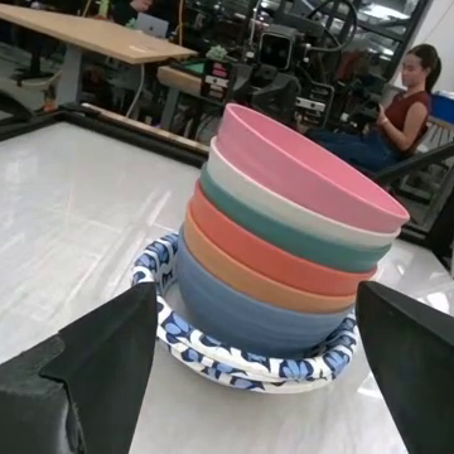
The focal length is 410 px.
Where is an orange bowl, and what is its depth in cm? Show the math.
Location: (231, 271)
Endpoints: (184, 236), (335, 312)
Size in the image = sqrt((335 - 184)**2 + (312 - 236)**2) = 169 px
Physical size ~ 12.2 cm
Distance = focal length * physical size / size in the image = 410 * 12.2 / 169 = 29.6 cm
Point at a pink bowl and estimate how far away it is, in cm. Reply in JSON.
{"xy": [286, 163], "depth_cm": 23.6}
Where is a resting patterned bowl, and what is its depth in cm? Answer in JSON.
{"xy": [238, 370], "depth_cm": 25.9}
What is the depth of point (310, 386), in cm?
27.7
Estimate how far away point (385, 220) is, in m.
0.255
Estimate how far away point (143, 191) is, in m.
0.623
